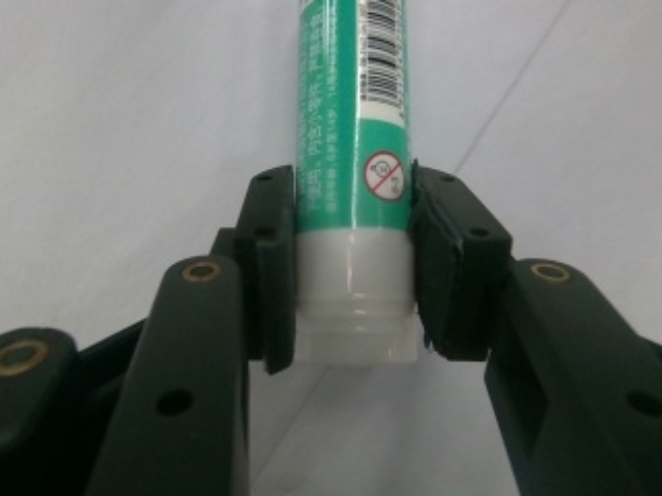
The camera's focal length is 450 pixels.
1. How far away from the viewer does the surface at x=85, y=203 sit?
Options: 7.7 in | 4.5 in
4.5 in
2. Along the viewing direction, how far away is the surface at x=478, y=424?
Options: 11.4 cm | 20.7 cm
11.4 cm
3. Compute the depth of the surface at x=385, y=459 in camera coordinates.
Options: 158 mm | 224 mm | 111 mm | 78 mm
111 mm
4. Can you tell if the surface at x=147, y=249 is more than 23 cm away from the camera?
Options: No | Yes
No
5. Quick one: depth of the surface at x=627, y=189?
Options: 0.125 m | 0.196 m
0.125 m
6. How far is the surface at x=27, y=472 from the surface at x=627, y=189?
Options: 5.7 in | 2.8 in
5.7 in
